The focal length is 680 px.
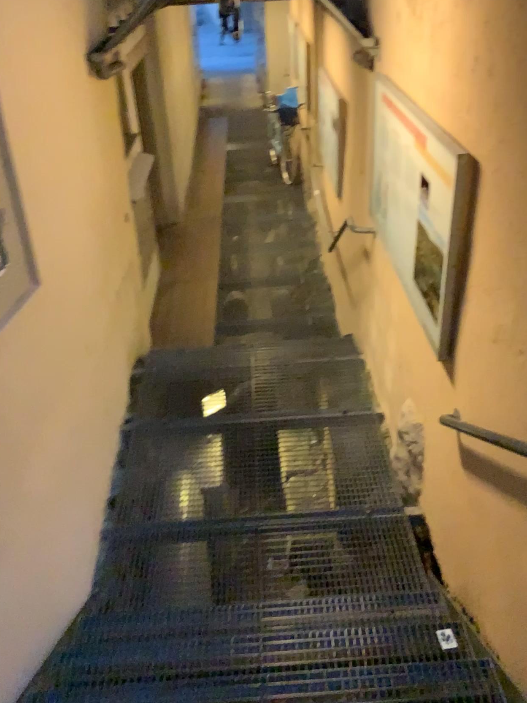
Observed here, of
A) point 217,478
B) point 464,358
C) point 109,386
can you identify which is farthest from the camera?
point 109,386

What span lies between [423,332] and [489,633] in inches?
55.2

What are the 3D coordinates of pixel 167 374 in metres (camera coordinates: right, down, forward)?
(-0.70, 0.16, 4.95)

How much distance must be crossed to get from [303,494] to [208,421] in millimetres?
923

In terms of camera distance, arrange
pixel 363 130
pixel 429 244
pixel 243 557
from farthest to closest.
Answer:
1. pixel 363 130
2. pixel 243 557
3. pixel 429 244

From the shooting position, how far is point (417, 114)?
3.22 meters

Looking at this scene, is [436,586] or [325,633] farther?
[436,586]

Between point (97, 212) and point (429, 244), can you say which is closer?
point (429, 244)

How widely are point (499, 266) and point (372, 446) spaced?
6.83 feet

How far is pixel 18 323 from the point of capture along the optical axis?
9.22 feet

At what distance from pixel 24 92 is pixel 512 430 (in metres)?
2.42

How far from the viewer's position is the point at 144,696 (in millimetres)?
2345

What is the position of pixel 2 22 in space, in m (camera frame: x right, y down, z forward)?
(-1.04, -1.31, 2.70)

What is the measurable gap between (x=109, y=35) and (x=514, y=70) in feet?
9.20

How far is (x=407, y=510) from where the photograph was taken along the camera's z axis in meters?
3.71

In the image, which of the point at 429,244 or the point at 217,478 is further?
the point at 217,478

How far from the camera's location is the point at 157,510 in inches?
151

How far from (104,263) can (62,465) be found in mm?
1511

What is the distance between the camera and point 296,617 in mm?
2894

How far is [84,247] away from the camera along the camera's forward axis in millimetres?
3840

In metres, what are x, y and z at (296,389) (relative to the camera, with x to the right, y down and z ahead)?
(0.23, 0.27, 4.73)

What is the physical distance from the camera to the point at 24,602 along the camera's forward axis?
2673mm

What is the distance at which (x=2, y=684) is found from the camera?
246cm
